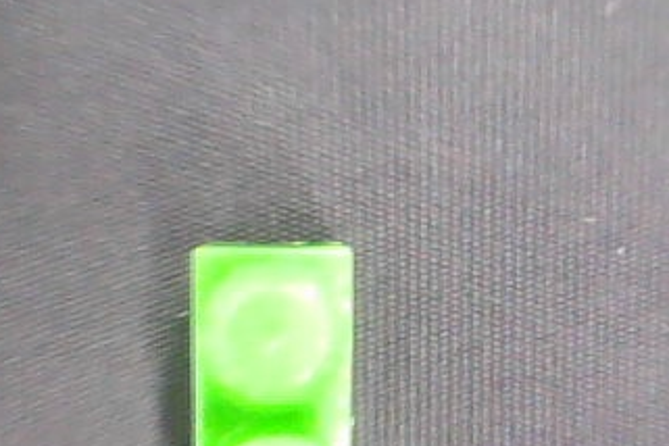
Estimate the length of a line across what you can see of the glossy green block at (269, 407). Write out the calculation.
Physical size: about 2.9 cm
Edges: (194, 407), (349, 407)
Size in pixels = 349 - 194 = 155 px
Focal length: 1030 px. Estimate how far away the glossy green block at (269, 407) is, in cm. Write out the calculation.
Distance from the camera = focal length * physical size / size in pixels = 1030 * 2.9 / 155 = 19.3 cm
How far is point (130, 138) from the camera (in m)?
0.226
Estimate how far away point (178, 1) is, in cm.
22.3
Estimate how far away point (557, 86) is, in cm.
22.5
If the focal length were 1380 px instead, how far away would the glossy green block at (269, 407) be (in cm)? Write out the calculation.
Distance from the camera = focal length * physical size / size in pixels = 1380 * 2.9 / 155 = 25.8 cm
